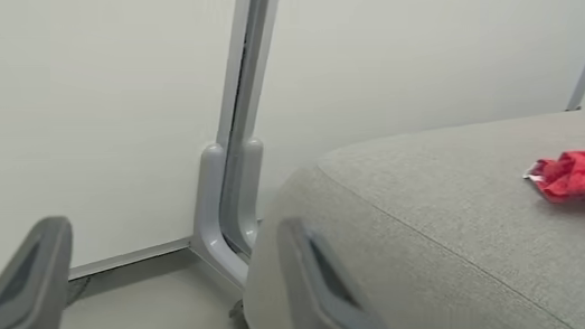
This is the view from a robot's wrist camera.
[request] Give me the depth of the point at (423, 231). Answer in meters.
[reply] 0.500 m
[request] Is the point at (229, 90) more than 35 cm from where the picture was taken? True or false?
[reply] true
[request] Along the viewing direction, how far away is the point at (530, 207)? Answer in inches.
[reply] 20.4 in
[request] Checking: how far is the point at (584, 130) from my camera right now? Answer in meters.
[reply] 0.775 m
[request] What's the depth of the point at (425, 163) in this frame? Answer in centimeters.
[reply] 59.2 cm
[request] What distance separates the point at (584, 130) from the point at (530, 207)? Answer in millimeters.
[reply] 316 mm
